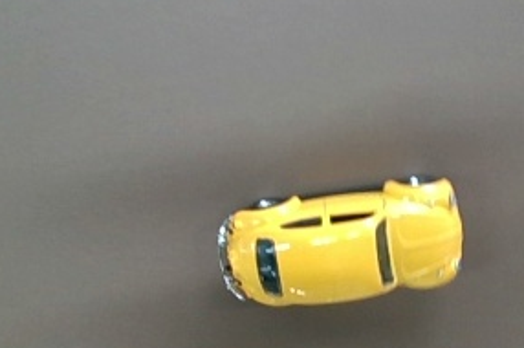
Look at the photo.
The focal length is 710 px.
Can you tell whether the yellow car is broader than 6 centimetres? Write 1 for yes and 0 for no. 0
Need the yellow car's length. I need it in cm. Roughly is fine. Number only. 11
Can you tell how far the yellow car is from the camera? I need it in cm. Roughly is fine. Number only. 30
